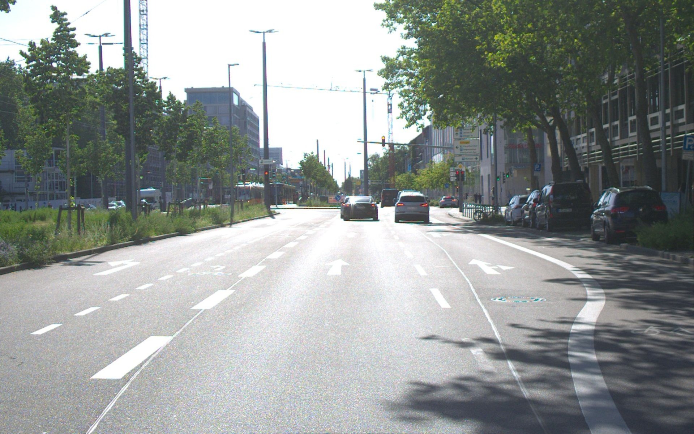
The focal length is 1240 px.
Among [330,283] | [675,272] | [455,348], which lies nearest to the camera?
[455,348]

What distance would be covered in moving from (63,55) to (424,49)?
3881 cm

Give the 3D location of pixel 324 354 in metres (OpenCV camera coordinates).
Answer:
(-0.19, 1.33, 11.61)

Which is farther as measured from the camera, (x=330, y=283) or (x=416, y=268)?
(x=416, y=268)

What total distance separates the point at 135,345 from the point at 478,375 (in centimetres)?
371

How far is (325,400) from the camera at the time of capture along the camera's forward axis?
9052 mm

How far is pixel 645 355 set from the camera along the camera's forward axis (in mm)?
11563

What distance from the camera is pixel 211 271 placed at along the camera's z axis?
23.0m

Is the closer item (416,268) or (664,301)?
(664,301)

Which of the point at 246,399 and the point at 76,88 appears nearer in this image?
the point at 246,399

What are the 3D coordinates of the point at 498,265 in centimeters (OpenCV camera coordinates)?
(301, 103, 2420)

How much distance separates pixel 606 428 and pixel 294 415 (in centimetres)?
213

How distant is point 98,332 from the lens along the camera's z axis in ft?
44.1

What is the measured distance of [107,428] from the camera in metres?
8.04

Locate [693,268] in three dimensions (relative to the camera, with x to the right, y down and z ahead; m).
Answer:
(6.65, 1.06, 23.60)

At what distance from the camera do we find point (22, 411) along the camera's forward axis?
8736mm

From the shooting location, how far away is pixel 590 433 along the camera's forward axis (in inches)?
307

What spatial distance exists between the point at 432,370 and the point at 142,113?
34015 millimetres

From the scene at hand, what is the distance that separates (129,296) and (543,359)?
8061mm

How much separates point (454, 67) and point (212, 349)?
4973cm

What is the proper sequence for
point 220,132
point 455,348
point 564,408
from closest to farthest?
point 564,408 → point 455,348 → point 220,132

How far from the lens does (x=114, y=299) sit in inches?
681

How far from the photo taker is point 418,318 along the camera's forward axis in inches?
583
